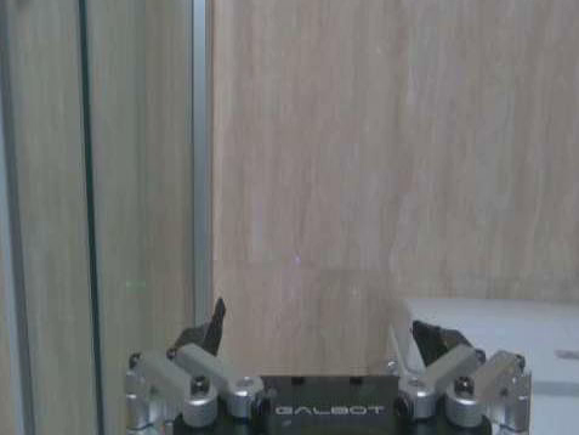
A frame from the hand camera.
> What's the camera depth reading for pixel (358,67)?
708 mm
> What's the camera depth reading for pixel (463,122)?
720 mm
> Estimate the distance between the camera and pixel (497,246).
741 mm
> Tell me which of pixel (264,69) and pixel (249,418) sits nearer to the lens.
pixel (249,418)
> Does pixel (483,287) appear deeper in the image than pixel (151,133)? True or false?
true
> Pixel (264,69) is how far from pixel (463,122)?
377 mm
> I want to know how far pixel (358,67) is from pixel (483,287).
398 mm
